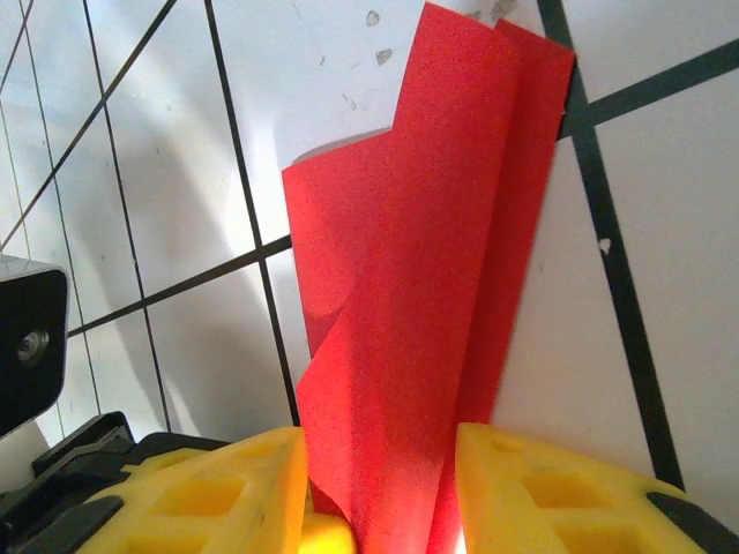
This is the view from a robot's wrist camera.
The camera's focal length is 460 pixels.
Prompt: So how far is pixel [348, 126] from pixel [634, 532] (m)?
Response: 0.099 metres

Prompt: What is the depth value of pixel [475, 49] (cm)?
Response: 8.1 centimetres

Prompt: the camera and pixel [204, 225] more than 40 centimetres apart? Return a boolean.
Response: false

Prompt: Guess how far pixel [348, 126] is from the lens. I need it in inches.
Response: 4.5 inches

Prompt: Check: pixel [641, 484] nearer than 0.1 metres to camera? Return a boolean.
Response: true

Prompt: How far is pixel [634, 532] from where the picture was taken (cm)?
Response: 5.6 centimetres

